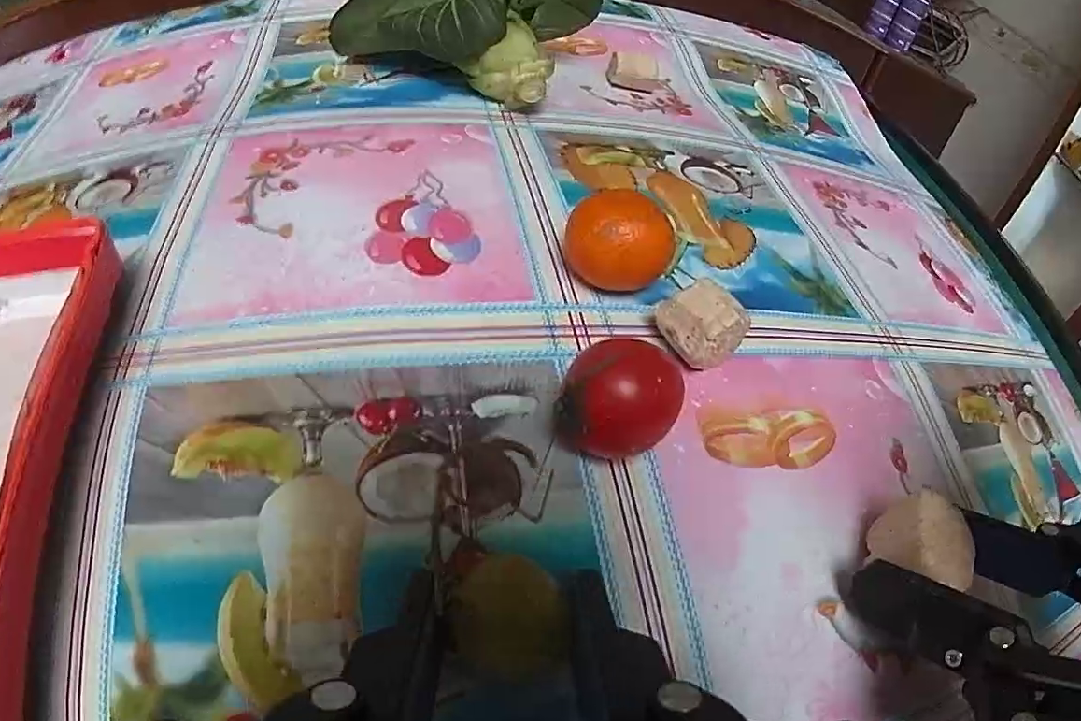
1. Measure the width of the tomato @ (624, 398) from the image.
2.9cm
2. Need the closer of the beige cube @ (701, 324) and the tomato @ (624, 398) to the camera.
the tomato
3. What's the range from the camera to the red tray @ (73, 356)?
12.2cm
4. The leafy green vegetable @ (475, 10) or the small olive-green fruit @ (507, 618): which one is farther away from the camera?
the leafy green vegetable
